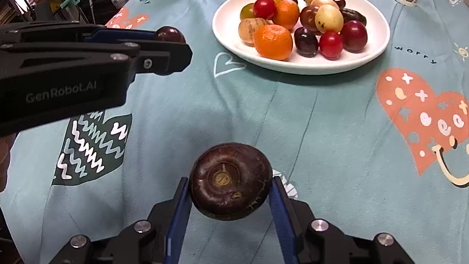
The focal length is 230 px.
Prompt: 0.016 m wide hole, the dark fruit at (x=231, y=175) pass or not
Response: No

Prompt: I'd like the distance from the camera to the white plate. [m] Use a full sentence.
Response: The white plate is at a depth of 0.32 m.

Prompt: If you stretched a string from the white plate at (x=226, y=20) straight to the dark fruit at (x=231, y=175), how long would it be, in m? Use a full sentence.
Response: Taking depth into account, the white plate at (x=226, y=20) and the dark fruit at (x=231, y=175) are 0.28 m apart.

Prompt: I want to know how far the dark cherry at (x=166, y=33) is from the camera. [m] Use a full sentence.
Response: Along the camera's viewing axis, the dark cherry at (x=166, y=33) is 0.13 m out.

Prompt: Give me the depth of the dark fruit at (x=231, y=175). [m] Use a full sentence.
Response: From the viewpoint of this photo, the dark fruit at (x=231, y=175) is 0.11 m away.

